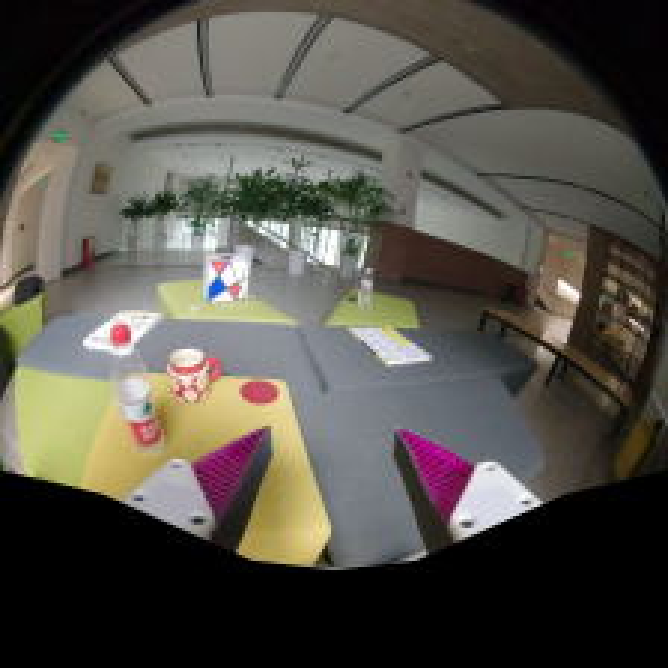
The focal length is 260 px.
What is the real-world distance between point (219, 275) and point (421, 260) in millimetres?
4819

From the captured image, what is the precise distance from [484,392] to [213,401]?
85.7 cm

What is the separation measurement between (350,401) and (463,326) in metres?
2.995

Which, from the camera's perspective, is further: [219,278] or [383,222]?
[383,222]

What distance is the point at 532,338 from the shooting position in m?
1.895

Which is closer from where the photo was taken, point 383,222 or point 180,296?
point 180,296

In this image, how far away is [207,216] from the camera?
5.149 m

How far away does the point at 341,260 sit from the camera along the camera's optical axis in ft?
14.539

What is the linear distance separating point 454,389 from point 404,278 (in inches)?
191.54

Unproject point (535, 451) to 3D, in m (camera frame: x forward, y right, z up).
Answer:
(0.507, 0.571, -0.338)

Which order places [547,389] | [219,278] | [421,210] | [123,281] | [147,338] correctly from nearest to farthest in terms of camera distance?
[147,338] < [219,278] < [547,389] < [123,281] < [421,210]

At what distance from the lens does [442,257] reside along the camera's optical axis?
17.311 ft

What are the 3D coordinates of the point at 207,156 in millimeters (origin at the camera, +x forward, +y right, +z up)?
(5443, -3624, 5030)

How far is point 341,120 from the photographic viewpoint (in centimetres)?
348.8

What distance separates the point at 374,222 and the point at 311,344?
14.325ft

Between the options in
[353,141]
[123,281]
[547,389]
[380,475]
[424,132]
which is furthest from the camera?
[353,141]

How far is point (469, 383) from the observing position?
2.823ft

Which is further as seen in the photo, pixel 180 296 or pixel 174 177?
pixel 174 177

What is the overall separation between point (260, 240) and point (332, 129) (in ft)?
9.099

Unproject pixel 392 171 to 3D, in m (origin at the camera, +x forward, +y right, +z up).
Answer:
(4.062, 1.063, 2.982)

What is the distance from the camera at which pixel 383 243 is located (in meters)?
4.623

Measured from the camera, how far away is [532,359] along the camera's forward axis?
1234 millimetres

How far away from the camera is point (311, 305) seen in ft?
9.079
